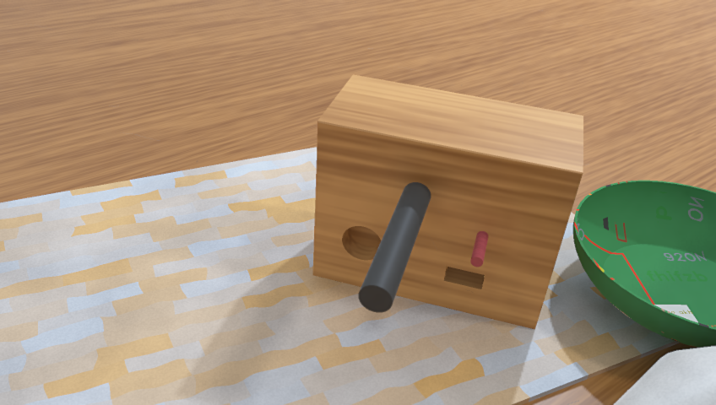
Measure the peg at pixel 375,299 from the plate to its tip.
68mm
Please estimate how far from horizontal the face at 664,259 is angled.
0 degrees
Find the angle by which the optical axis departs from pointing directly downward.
56 degrees
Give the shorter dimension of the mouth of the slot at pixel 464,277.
9mm
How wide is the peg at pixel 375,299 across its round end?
12mm
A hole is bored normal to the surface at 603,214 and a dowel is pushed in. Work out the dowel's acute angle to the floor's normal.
55 degrees
